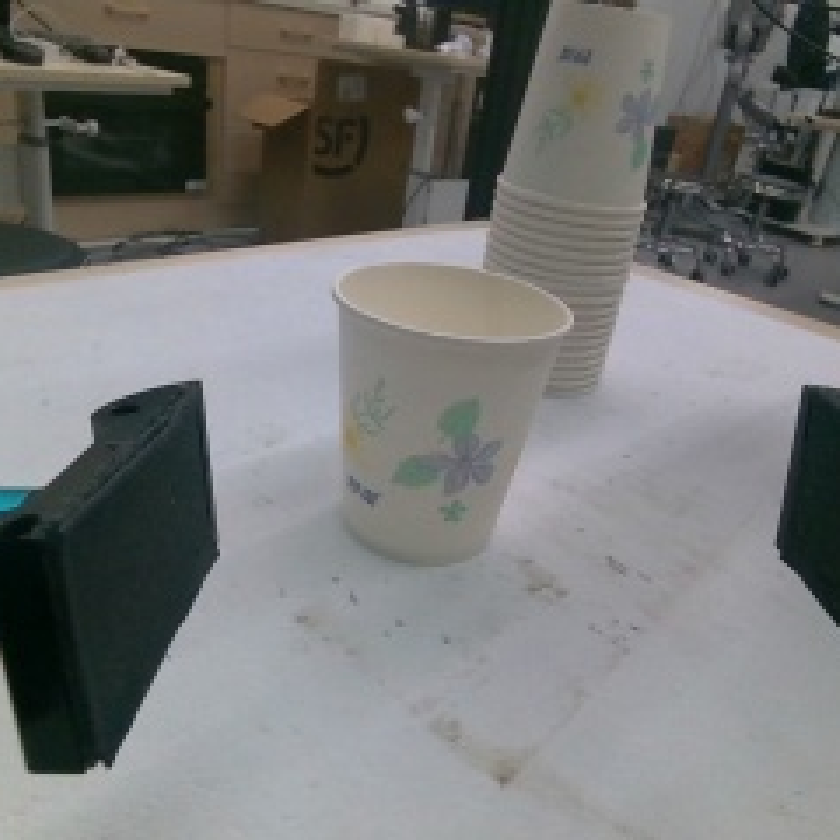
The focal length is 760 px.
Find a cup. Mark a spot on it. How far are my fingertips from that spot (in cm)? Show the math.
Where the fingertips would meet: pixel (495, 469), depth ≈ 11.4 cm
Cup: pixel (442, 467), depth ≈ 22.4 cm
Forward = object depth - fingertip depth = 22.4 - 11.4 = 11.0 cm
Right of the fingertips ≈ -0.6 cm
Down from the fingertips ≈ 0.7 cm
Distance = sqrt(forward^2 + right^2 + down^2) = sqrt(11.0^2 + (-0.6)^2 + 0.7^2) = 11.0 cm
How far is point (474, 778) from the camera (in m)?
0.176
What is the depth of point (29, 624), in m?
0.067
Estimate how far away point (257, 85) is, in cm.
275.1
